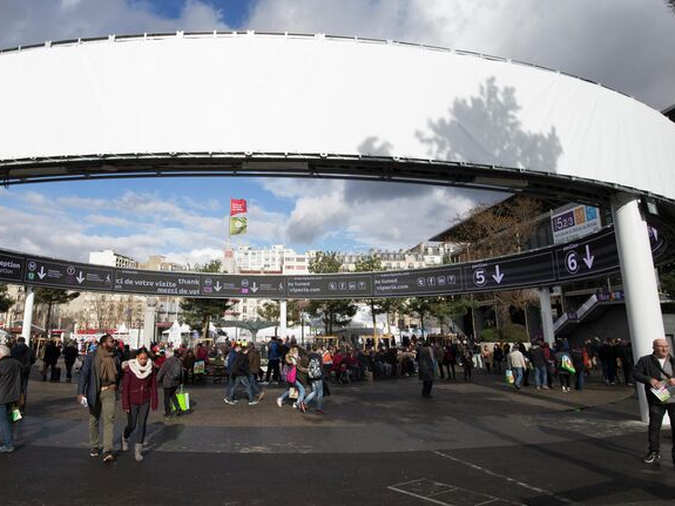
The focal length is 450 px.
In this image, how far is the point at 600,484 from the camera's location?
5.85 m

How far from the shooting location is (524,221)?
38908mm

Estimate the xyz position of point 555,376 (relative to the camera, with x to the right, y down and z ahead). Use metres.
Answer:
(9.08, 5.16, 19.69)

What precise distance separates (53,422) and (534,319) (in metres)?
47.7

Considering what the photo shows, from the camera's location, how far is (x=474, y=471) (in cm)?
633

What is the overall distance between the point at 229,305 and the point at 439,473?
1547 inches

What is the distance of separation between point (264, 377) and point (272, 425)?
13.1 metres

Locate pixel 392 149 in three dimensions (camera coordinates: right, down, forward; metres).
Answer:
(0.87, -1.64, 7.31)

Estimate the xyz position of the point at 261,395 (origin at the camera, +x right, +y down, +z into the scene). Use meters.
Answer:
(-2.40, 4.45, 14.07)

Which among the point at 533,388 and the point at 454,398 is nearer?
the point at 454,398

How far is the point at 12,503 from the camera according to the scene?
4630 millimetres

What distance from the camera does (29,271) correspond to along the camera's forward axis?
2199 centimetres

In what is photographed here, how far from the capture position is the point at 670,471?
21.2 ft

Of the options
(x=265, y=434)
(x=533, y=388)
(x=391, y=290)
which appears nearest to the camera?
(x=265, y=434)

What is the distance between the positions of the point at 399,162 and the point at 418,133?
630 mm

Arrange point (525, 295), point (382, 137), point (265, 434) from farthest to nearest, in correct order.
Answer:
point (525, 295)
point (265, 434)
point (382, 137)

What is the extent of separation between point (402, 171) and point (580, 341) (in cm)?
3787

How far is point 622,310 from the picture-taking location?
35374 mm

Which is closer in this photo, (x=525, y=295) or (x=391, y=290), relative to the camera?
(x=391, y=290)

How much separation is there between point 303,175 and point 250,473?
4.60m

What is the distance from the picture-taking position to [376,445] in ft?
25.9

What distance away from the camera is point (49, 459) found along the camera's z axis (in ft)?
20.9

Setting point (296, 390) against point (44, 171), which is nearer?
point (44, 171)
